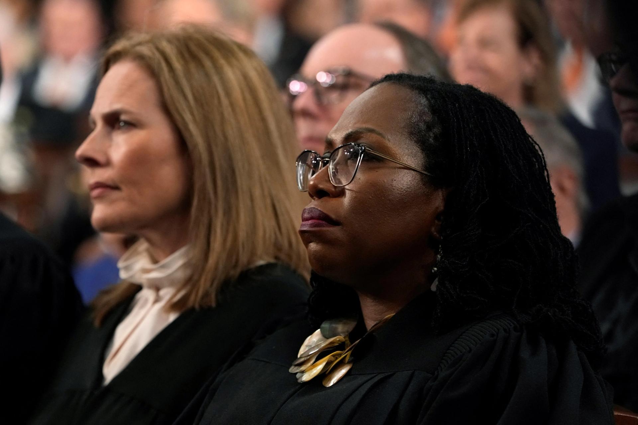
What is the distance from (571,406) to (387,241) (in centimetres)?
56

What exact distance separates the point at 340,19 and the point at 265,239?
3.45 metres

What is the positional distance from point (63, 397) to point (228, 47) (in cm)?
120

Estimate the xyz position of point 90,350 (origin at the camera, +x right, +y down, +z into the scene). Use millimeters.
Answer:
(-694, 418, 4750)

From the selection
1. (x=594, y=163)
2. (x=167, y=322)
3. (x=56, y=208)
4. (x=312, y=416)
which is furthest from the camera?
(x=56, y=208)

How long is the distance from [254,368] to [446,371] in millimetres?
900

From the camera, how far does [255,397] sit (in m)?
3.28

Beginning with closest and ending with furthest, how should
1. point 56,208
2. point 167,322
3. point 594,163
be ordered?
point 167,322 < point 594,163 < point 56,208

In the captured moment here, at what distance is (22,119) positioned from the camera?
12000mm

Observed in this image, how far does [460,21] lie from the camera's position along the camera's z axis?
663 cm

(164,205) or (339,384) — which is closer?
(339,384)

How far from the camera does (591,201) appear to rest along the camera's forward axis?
5535 millimetres

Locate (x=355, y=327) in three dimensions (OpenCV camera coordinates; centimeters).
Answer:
(8, 25, 340)

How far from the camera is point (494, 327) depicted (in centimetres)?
279

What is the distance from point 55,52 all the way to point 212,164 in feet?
26.5

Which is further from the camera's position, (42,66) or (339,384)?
(42,66)

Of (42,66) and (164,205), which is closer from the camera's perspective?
(164,205)

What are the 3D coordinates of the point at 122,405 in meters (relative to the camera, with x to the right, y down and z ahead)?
(-0.52, 0.51, 4.11)

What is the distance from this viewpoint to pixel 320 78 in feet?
20.5

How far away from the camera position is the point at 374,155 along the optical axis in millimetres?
3020

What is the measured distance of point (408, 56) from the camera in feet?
20.8

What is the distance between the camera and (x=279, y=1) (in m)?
8.73

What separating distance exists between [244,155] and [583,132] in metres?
1.55
